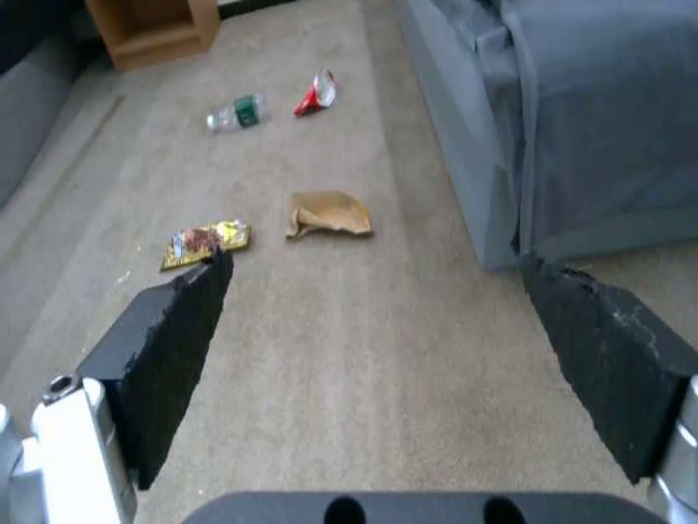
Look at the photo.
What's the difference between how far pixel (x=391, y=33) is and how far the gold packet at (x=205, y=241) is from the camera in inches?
20.7 inches.
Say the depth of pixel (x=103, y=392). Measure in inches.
2.7 inches.
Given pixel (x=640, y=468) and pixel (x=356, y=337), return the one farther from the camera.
Pixel (x=356, y=337).
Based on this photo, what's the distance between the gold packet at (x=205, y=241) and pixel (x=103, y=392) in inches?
29.6 inches.
